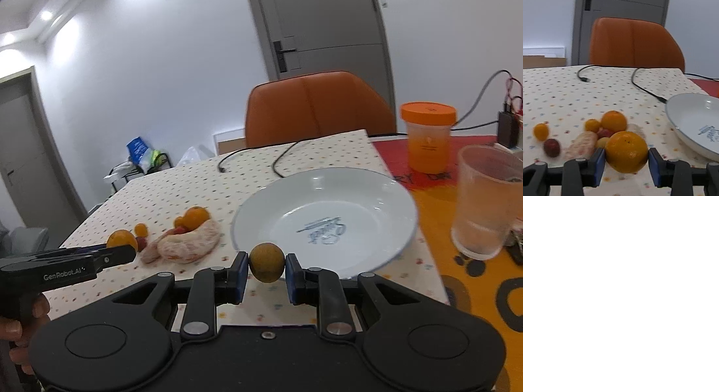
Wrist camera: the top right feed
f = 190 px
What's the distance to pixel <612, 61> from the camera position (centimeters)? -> 66.3 centimeters.
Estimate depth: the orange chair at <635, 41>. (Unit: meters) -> 0.763 meters.
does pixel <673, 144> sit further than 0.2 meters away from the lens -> Yes.
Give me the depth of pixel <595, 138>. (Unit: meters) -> 0.248 meters.
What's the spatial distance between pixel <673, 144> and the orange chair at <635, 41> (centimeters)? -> 57.6 centimeters.
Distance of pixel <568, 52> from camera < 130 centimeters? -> No.
